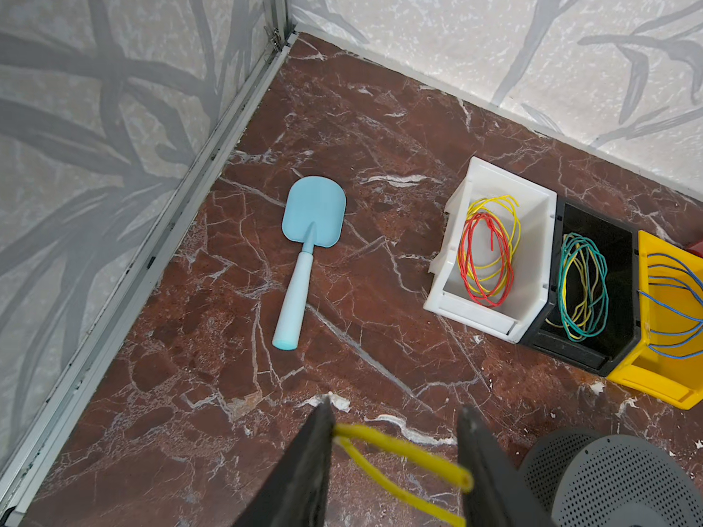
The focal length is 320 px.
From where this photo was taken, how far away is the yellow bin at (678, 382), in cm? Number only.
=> 41.5
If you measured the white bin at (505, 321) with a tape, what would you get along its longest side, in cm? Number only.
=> 18.6
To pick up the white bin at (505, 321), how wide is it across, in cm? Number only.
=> 12.7
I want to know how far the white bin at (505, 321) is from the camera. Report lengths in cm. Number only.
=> 37.0
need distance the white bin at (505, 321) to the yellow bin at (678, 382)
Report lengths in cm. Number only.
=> 26.1
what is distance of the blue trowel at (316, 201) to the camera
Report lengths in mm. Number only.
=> 398
